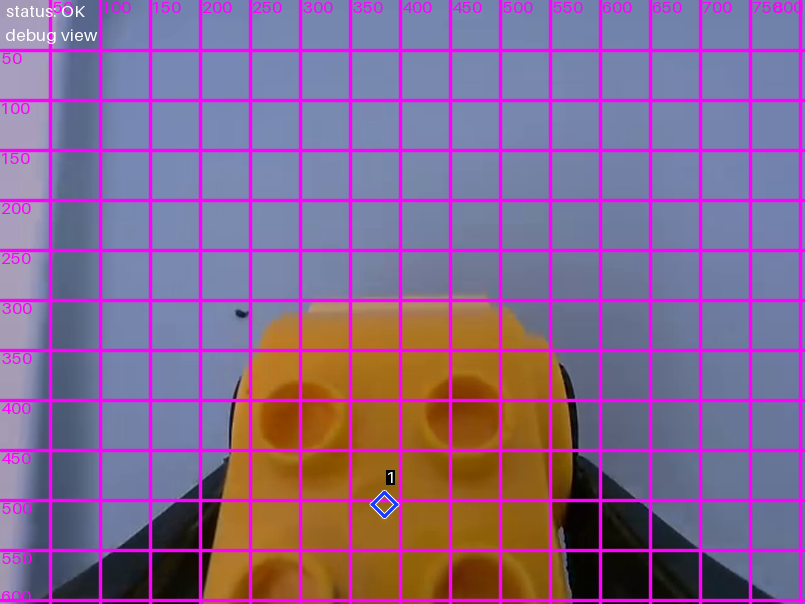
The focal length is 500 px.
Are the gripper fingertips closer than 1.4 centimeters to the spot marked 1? No
